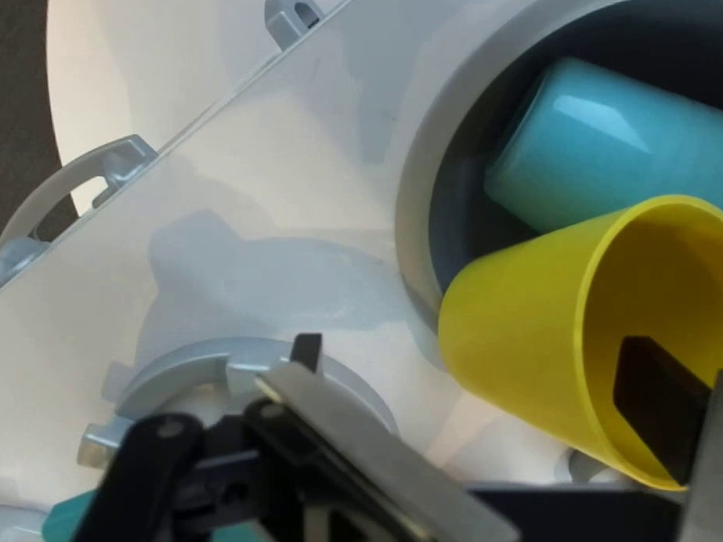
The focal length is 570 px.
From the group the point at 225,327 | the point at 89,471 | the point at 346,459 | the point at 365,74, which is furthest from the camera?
the point at 89,471

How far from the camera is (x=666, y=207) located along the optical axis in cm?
15.3

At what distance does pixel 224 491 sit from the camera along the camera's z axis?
0.355 ft

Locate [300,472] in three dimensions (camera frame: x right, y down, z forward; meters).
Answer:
(-0.010, 0.033, 0.095)

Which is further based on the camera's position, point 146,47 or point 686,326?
point 146,47

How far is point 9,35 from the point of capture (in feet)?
4.106

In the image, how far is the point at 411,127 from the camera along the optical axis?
7.33 inches

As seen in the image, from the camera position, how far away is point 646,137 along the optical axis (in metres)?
0.190

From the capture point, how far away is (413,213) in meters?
0.201

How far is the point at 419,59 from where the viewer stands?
0.176 m

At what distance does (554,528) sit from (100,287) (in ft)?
0.620

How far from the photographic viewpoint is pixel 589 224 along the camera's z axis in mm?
159

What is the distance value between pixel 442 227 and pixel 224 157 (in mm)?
80

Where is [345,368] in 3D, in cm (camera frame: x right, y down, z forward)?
(-0.6, 4.0, 23.2)

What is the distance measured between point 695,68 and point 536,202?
70 mm

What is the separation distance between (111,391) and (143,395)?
2.2 cm

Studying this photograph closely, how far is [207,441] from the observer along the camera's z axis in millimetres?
107

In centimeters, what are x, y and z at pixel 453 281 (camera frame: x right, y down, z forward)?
(3.4, 0.4, 21.4)

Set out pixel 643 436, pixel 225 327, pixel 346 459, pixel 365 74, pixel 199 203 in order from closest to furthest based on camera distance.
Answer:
1. pixel 346 459
2. pixel 643 436
3. pixel 365 74
4. pixel 199 203
5. pixel 225 327

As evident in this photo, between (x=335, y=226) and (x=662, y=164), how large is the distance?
111 mm

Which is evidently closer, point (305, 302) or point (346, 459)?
point (346, 459)

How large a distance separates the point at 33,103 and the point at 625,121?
1.445 meters

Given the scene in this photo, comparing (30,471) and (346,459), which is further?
(30,471)
